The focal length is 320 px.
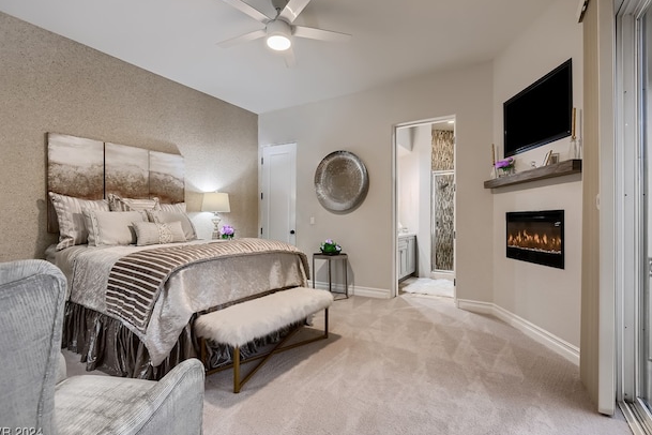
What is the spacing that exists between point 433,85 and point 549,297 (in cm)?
270

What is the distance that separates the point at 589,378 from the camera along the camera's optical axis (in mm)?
1935

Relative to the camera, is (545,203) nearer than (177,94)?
Yes

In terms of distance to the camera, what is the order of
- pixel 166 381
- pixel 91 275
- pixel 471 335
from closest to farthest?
pixel 166 381 → pixel 91 275 → pixel 471 335

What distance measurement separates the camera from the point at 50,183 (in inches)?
120

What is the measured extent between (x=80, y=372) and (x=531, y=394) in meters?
3.01

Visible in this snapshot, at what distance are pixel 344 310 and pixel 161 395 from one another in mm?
3037

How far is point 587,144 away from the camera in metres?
1.99

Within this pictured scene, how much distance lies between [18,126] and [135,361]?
7.95 feet

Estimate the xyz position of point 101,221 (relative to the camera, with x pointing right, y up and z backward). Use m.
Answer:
(-2.06, -0.03, -2.92)

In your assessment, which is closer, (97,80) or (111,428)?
(111,428)

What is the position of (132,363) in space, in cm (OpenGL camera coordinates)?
(-131, -99, -216)

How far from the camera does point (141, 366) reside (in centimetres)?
209

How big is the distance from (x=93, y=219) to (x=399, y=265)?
13.3 feet

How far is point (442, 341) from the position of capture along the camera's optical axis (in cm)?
281

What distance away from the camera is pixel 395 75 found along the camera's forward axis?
3998 millimetres

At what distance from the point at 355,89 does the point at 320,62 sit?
933 mm

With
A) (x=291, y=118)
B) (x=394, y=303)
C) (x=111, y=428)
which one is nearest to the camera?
(x=111, y=428)

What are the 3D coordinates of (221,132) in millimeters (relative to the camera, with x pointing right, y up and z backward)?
(-1602, 1302, -4874)

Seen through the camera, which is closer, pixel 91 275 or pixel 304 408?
pixel 304 408

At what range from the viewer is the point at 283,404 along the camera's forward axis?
1.85 m

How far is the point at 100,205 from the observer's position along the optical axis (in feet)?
10.6

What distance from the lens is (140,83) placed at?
12.5ft
